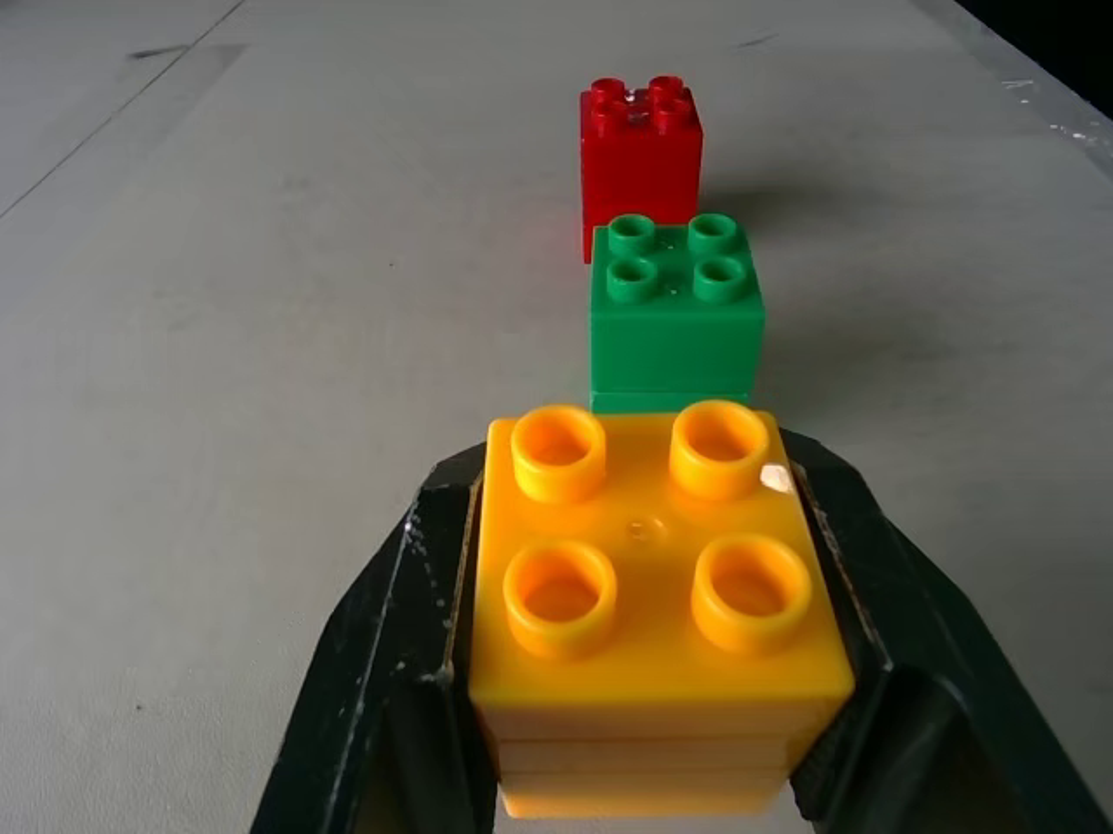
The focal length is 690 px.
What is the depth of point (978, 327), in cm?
16.1
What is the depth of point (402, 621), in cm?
6.3
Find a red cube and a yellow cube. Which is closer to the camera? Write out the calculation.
Red cube: at (642, 146), depth ≈ 16.6 cm
Yellow cube: at (653, 600), depth ≈ 6.4 cm
Comparison: 6.4 < 16.6
Closer to the camera: yellow cube
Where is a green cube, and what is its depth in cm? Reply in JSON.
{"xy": [677, 313], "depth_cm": 11.9}
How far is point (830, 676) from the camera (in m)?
0.06
